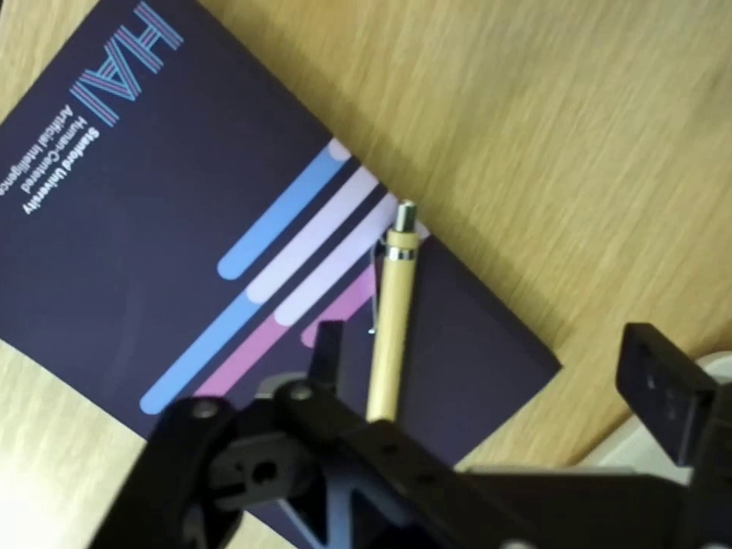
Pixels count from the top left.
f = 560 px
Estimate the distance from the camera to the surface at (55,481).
around 23.2 cm
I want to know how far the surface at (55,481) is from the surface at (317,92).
around 18.8 cm
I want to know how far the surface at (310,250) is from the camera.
around 20.3 cm
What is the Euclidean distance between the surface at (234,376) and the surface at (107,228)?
around 7.0 cm
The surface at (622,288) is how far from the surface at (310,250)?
around 13.2 cm
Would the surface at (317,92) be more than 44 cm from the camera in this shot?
no
